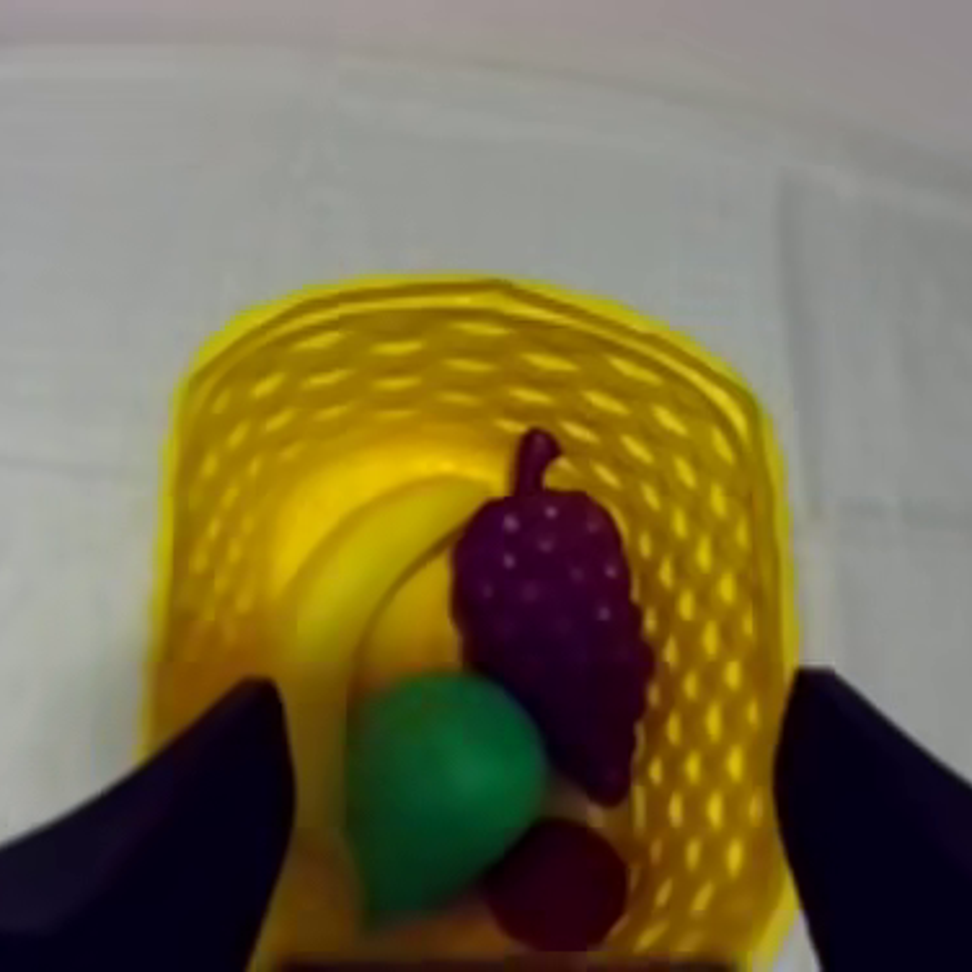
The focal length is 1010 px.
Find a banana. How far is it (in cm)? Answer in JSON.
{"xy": [363, 582], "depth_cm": 34.8}
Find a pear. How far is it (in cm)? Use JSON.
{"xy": [440, 779], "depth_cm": 27.7}
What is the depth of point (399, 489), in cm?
36.4
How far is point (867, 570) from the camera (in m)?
0.41
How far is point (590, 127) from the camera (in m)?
0.46
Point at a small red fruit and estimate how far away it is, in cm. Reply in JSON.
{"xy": [559, 887], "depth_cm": 29.1}
